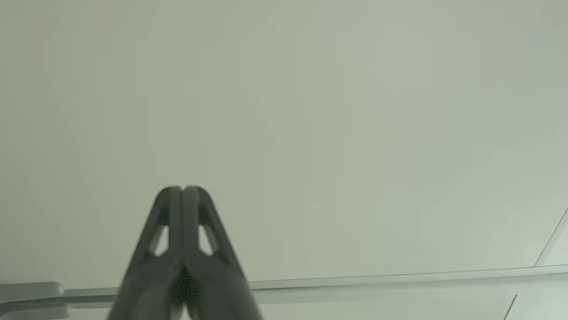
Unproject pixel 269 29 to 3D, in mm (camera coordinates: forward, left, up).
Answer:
(609, 22, 184)

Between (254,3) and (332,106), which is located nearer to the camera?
(254,3)

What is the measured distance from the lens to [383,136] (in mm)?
746

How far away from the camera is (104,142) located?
647mm

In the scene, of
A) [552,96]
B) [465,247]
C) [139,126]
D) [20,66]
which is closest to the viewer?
[20,66]

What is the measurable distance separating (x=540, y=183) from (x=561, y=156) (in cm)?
6.1

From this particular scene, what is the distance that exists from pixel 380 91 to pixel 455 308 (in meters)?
0.586

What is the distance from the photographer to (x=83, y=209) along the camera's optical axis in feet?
2.325

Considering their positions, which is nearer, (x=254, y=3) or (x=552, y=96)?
(x=254, y=3)

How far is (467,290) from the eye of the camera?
99.1cm

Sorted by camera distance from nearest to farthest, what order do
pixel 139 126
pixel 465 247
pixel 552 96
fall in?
pixel 139 126 → pixel 552 96 → pixel 465 247

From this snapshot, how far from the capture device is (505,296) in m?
1.017

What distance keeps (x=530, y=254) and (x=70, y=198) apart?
3.038 feet

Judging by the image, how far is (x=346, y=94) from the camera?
690 mm

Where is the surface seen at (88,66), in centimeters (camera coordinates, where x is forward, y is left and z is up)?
(57.7, 28.1, 13.7)

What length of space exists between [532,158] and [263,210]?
1.556ft

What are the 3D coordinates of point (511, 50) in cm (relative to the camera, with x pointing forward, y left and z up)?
(70.4, -32.9, 16.2)

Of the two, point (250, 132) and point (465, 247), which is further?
point (465, 247)

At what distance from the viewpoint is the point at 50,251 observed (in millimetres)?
746

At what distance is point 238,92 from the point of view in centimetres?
65.0

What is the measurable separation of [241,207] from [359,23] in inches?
14.10

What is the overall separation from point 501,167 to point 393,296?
1.122ft

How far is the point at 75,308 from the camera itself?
33.40 inches
